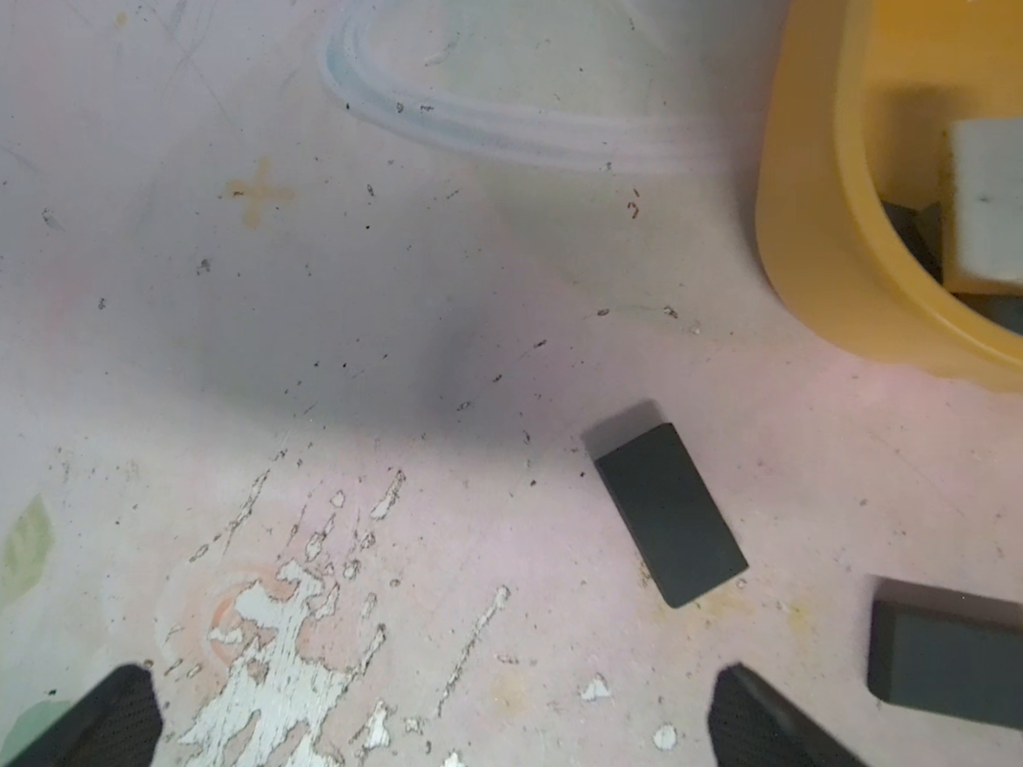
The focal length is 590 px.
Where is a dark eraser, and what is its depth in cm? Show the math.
Pixel: (669, 524)
Edge pixels: (631, 536), (709, 494)
Size in the image = √((709 - 631)² + (536 - 494)²) = 89 px
True size ≈ 2.5 cm
Distance = focal length × true size / size in the image = 590 × 2.5 / 89 = 16.6 cm
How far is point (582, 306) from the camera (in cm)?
18.9
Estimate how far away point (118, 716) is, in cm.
7.7
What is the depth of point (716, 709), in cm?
9.3
